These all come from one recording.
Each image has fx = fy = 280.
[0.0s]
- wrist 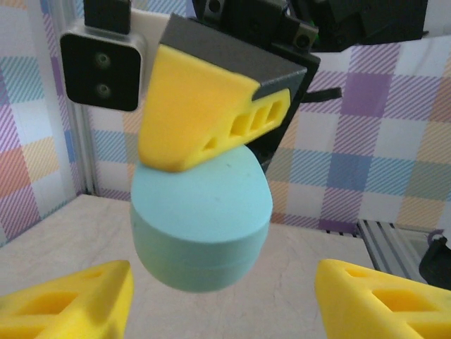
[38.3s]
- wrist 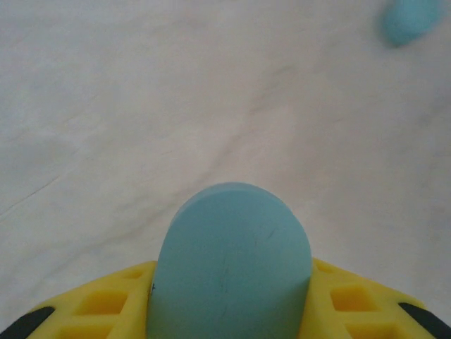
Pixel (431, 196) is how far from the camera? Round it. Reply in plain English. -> Pixel (431, 196) sits about 25 centimeters away.
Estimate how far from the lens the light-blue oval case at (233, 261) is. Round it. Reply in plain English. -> Its depth is about 7 centimeters.
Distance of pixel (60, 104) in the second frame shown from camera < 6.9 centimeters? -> no
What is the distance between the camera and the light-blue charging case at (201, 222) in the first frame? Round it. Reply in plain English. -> It's about 7 centimeters away.
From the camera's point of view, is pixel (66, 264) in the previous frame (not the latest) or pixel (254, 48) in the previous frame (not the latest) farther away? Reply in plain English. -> Pixel (66, 264) in the previous frame (not the latest) lies farther out.
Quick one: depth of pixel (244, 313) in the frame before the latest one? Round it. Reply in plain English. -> 42 centimeters or so.
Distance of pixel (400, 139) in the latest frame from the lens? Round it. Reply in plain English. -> I'd say 25 centimeters.
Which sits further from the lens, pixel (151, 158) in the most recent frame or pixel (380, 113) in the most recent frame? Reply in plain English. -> It's pixel (380, 113) in the most recent frame.
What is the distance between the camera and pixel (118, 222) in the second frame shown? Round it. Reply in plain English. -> Somewhere near 17 centimeters.
